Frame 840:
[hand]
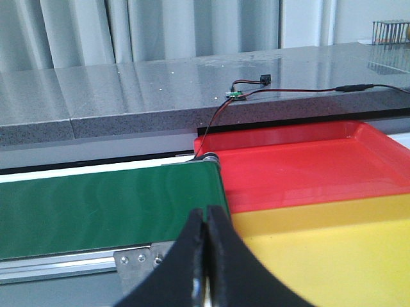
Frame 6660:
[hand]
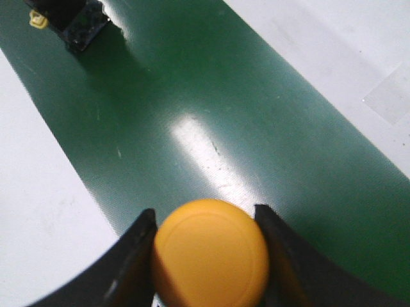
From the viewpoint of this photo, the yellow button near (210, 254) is 9.4 centimeters away.
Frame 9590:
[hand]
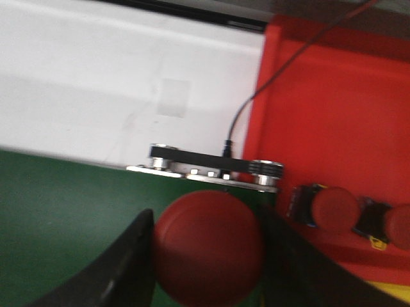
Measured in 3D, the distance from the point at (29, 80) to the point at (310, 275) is 34.6 centimeters.
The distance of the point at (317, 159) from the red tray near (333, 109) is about 5.8 centimeters.
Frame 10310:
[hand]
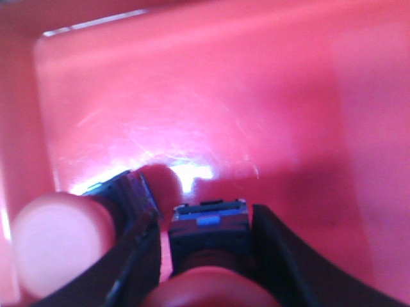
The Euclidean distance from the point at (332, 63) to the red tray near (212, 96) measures 7.0 centimeters.
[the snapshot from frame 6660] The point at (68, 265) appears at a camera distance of 26.4 centimeters.
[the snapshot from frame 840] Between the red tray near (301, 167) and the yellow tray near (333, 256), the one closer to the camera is the yellow tray.
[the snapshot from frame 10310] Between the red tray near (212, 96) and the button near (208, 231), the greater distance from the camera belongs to the red tray.
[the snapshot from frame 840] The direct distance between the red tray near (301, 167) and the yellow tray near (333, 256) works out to 20.2 centimeters.
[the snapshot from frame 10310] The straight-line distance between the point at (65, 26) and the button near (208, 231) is 15.7 centimeters.
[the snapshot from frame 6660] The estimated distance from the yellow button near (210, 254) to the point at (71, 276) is 21.3 centimeters.
